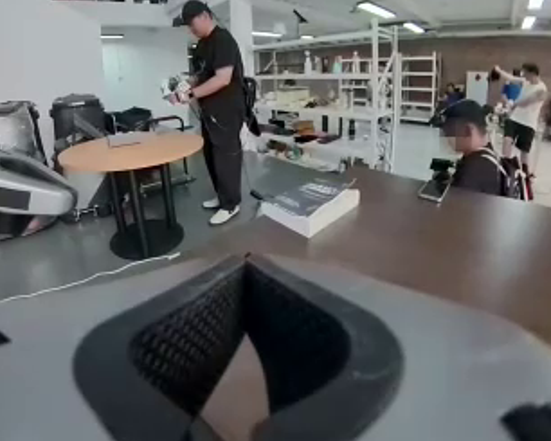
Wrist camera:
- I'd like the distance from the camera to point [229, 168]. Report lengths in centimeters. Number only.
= 214.6
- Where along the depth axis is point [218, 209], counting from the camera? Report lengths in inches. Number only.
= 98.4
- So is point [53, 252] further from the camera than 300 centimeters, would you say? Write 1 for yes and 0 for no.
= 0
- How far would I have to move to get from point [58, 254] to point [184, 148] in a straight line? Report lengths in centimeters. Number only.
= 134.6
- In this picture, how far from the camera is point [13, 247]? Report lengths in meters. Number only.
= 1.759
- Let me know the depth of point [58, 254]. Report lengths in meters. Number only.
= 1.805
